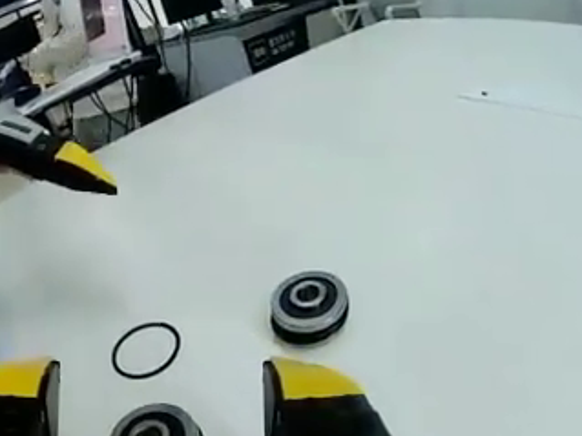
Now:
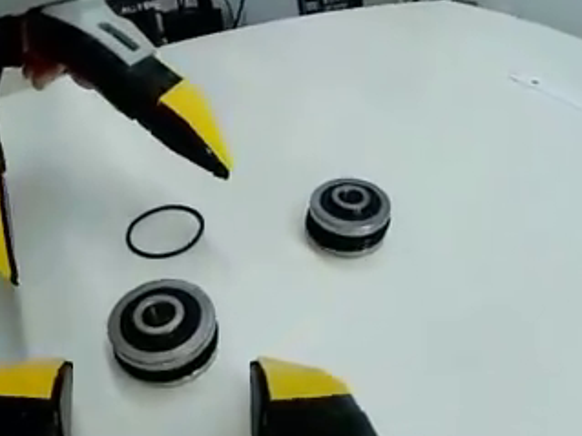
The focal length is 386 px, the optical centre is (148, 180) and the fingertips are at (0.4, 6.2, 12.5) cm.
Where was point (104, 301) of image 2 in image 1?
[102, 424]
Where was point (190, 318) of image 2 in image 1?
out of view
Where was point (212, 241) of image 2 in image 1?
[188, 352]
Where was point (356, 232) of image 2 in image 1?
[317, 327]
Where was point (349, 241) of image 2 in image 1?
[312, 335]
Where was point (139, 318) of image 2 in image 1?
out of view
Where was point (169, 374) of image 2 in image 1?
out of view
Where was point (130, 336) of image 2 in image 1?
out of view
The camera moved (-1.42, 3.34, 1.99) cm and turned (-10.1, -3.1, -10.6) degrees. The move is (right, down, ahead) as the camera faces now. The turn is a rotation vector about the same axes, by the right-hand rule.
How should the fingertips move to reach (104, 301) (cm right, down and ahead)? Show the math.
In image 1: (102, 424)
Lens distortion: too large to triangulate
Estimated depth ≈ 17.5 cm
Right of the camera ≈ -2.1 cm
Down from the camera ≈ 5.7 cm
Offset = (right, down, depth) − fingertips = (-2.1, 5.7, 17.5) − (0.4, 6.2, 12.5) = (-2.5, -0.5, 5.0) cm
Would closing now pinch that exact spot? no
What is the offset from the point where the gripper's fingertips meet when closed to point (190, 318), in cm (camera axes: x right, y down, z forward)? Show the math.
In image 1: out of view, so can't triangulate
Estimated depth ≈ 13.4 cm
Right of the camera ≈ 1.5 cm
Down from the camera ≈ 5.0 cm
Offset = (right, down, depth) − fingertips = (1.5, 5.0, 13.4) − (0.4, 6.2, 12.5) = (1.1, -1.2, 0.9) cm
Would closing now pinch that exact spot? maybe
